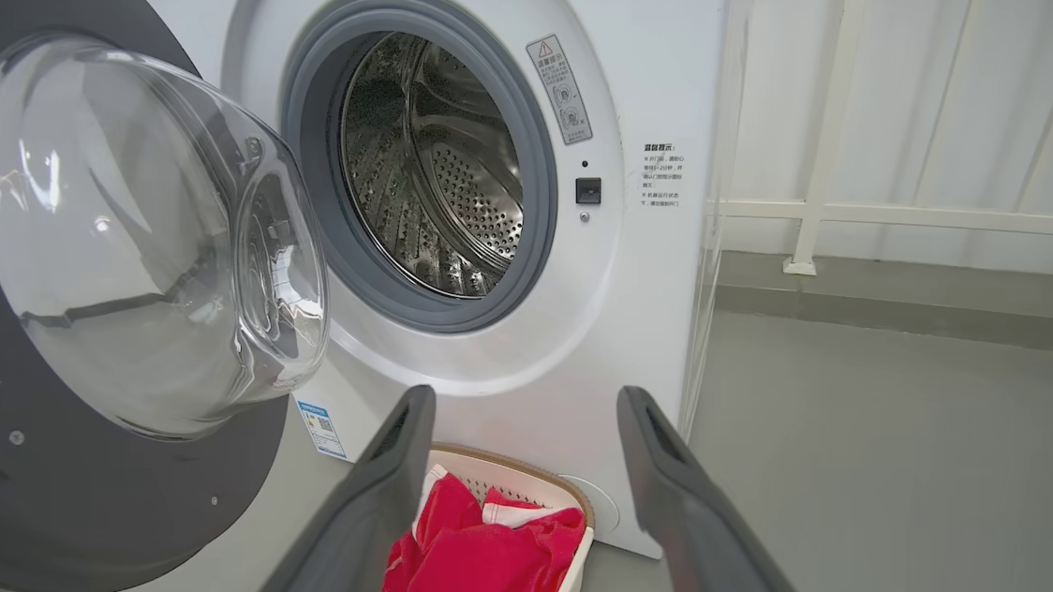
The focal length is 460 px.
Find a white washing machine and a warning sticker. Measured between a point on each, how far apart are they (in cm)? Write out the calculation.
White washing machine: at (430, 84), depth ≈ 81.5 cm
Warning sticker: at (546, 54), depth ≈ 37.4 cm
Offset in the image plane ≈ 29.9 cm
Depth offset = 81.5 - 37.4 = 44.1 cm
Total distance = √(offset in the image plane² + depth offset²) = √(29.9² + 44.1²) = 53.3 cm
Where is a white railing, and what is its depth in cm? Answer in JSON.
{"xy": [813, 211], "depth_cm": 112.2}
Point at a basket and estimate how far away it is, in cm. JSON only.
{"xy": [484, 468], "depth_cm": 63.0}
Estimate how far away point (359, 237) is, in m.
0.641
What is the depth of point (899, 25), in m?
0.966
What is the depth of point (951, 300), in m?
1.018
